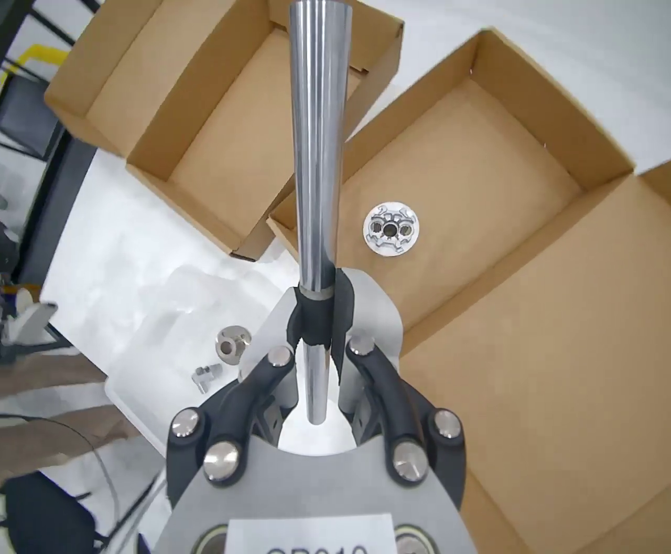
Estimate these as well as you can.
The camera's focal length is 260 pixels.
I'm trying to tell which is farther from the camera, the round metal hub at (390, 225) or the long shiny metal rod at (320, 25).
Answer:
the round metal hub
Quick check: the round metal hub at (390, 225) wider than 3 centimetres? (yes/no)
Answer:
yes
